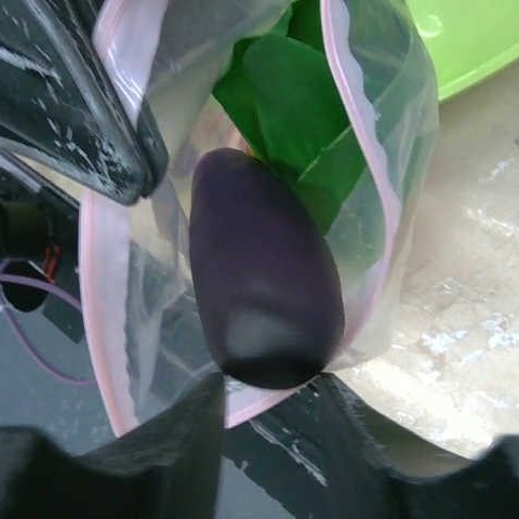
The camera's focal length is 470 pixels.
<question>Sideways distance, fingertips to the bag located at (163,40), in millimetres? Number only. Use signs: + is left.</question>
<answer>+27</answer>
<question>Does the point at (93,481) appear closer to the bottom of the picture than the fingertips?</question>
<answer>Yes.</answer>
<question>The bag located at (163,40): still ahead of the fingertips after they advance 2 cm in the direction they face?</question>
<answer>Yes.</answer>
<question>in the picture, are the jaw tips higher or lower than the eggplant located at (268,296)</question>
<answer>Lower.</answer>
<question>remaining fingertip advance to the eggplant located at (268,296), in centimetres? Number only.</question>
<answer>1.1</answer>
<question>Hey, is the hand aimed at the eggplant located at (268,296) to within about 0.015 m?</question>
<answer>No.</answer>
